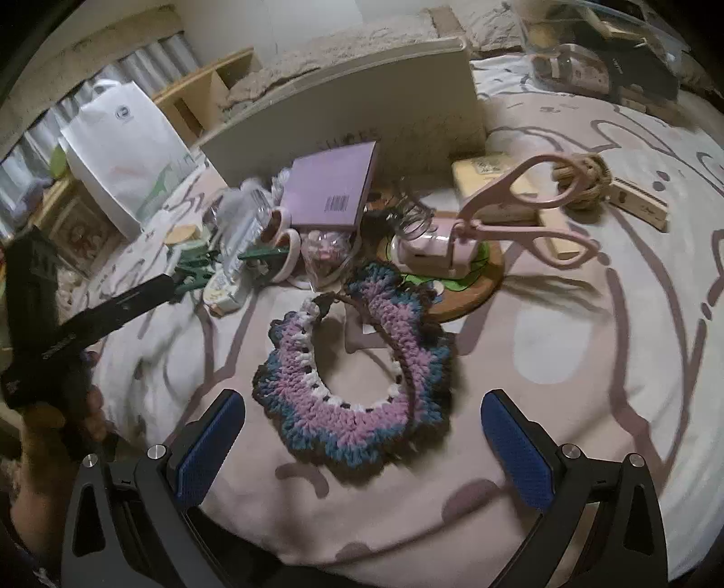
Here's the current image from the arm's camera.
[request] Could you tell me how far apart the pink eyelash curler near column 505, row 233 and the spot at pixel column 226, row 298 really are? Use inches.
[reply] 8.5 inches
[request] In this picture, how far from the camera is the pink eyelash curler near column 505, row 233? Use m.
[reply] 0.137 metres
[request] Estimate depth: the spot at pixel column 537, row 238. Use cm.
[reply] 13.9 centimetres
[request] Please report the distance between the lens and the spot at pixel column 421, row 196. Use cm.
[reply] 21.7 centimetres
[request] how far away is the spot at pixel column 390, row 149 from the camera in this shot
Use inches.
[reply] 8.6 inches
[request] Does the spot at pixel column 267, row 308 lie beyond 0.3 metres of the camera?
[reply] nope
